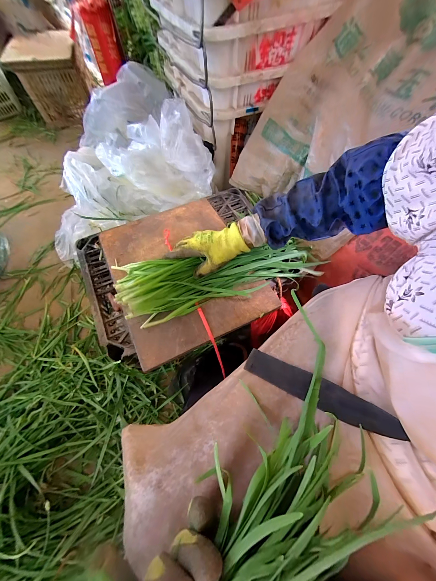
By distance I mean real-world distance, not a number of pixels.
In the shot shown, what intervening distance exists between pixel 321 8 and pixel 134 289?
0.855 m

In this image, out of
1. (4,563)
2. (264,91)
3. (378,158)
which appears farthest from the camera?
(264,91)

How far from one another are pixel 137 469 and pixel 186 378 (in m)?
0.315

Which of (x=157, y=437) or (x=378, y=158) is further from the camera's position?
(x=157, y=437)

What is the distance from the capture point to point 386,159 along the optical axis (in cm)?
24.4

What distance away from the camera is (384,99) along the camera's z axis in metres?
0.483

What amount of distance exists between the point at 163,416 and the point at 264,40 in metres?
1.040

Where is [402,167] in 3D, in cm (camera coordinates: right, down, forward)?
(20.3, -13.5, 22.4)

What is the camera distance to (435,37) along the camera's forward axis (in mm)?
437

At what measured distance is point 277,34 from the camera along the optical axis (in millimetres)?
540

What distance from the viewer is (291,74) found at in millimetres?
599

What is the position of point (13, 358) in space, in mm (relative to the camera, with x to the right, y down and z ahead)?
(-622, 207, 618)

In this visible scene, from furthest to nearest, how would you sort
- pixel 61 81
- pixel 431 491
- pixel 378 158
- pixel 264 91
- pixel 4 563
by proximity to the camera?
pixel 61 81 → pixel 264 91 → pixel 4 563 → pixel 378 158 → pixel 431 491

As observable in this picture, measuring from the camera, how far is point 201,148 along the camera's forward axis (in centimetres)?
65.3

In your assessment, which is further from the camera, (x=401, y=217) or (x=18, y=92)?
(x=18, y=92)

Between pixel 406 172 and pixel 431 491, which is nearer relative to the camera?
pixel 431 491

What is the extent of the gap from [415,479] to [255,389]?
0.481 ft

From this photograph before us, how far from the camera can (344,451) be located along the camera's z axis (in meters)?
0.192

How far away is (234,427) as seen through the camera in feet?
0.747

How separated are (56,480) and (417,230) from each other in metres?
0.845

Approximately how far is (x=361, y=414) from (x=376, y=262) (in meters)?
0.423

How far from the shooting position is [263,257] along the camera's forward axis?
456 millimetres

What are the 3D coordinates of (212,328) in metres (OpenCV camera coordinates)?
(-0.011, 0.074, 0.397)
